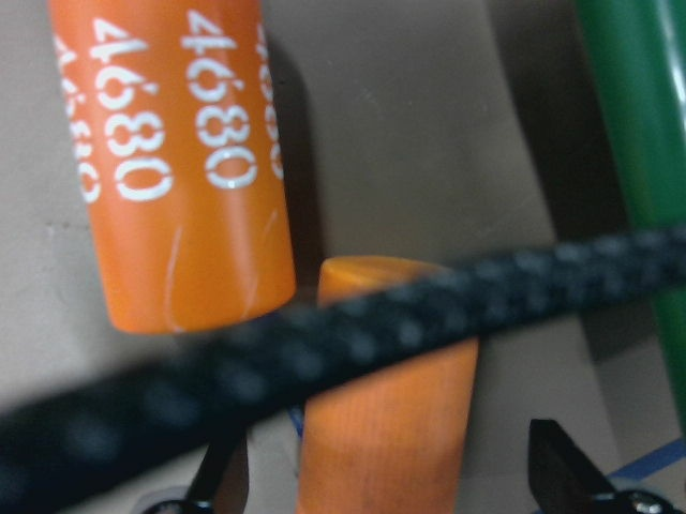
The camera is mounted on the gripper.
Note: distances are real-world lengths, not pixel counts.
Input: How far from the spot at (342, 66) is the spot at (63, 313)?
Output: 10.9 centimetres
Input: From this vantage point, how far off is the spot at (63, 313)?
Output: 14.4 centimetres
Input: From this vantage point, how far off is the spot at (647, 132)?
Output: 9.8 centimetres
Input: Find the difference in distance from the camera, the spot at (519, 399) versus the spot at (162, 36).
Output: 8.3 centimetres
